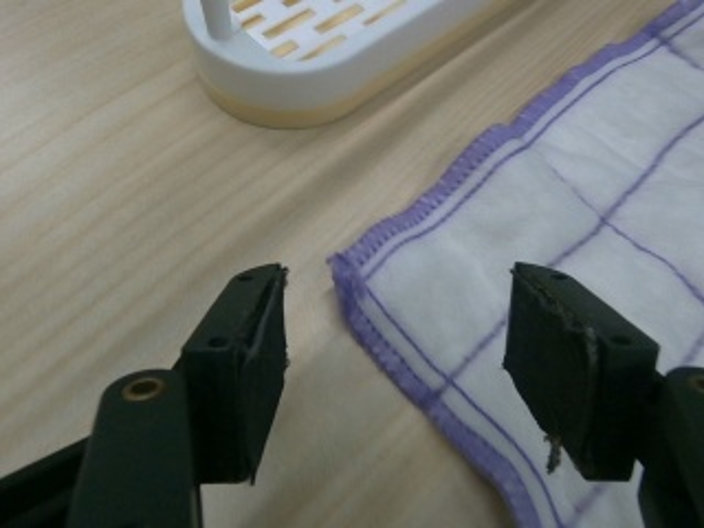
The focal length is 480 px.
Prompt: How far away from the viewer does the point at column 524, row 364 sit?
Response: 9.1 centimetres.

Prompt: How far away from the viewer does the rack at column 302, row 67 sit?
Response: 14.2 centimetres.

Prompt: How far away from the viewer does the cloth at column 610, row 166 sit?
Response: 16.1 centimetres.

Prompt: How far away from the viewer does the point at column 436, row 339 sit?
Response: 13.2 centimetres.

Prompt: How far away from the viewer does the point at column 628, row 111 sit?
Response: 17.3 centimetres.

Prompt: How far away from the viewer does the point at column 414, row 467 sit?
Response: 11.8 centimetres.

